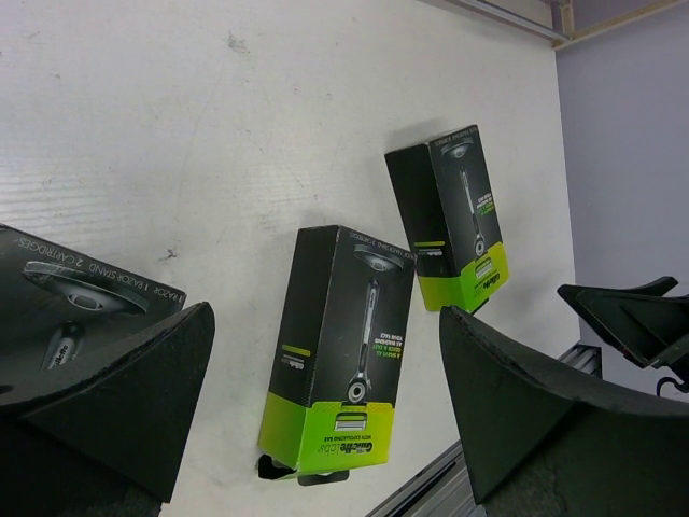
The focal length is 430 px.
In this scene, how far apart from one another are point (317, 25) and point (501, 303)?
16.60 inches

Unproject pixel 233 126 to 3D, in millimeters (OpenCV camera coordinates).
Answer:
(-84, -105, 326)

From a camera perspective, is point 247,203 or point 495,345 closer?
point 495,345

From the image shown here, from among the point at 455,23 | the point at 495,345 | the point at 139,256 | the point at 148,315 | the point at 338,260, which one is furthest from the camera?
the point at 455,23

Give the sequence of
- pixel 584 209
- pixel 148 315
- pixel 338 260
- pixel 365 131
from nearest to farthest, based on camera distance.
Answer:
pixel 148 315, pixel 338 260, pixel 365 131, pixel 584 209

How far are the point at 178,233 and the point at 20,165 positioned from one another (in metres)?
0.096

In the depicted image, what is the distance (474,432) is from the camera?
111mm

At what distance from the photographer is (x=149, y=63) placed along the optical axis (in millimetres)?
285

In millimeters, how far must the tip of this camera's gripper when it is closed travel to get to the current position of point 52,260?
148

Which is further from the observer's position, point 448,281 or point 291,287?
point 448,281

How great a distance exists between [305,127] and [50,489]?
13.42 inches

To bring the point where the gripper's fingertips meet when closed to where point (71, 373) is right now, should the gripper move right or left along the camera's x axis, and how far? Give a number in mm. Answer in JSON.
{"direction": "left", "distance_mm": 50}

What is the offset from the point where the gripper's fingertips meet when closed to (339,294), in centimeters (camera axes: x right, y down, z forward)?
(0.3, 0.7, 17.5)

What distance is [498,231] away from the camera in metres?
0.483

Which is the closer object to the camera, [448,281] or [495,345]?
[495,345]

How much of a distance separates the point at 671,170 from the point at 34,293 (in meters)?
0.846

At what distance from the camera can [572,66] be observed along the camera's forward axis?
2.446ft

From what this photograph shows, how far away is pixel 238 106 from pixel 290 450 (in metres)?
0.263

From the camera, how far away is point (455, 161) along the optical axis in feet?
1.393

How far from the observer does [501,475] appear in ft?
0.304

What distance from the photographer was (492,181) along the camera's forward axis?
0.575 meters

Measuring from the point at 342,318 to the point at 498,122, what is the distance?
1.362 ft

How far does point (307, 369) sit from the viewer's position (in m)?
0.312

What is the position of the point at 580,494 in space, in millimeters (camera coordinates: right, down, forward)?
(37, 36, 65)

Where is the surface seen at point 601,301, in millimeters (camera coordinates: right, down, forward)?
(240, 35, 389)

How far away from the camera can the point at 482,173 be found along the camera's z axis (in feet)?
1.506

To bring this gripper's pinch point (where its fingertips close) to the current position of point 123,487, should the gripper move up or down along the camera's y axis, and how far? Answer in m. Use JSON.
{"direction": "down", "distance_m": 0.030}
